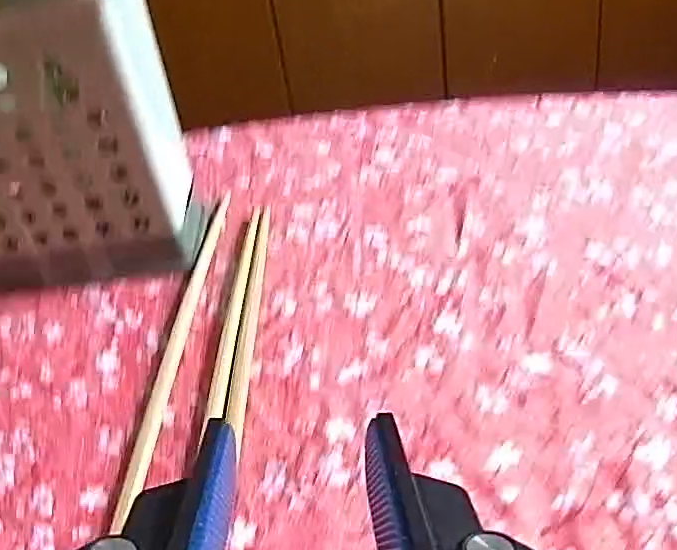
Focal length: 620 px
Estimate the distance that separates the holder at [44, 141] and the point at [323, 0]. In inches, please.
47.8 in.
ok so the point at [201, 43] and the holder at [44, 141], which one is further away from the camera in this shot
The point at [201, 43].
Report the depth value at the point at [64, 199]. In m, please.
0.265 m.
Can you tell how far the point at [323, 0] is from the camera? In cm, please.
131.1 cm.
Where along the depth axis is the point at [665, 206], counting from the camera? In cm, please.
29.9 cm.
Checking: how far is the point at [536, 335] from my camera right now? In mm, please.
245 mm.
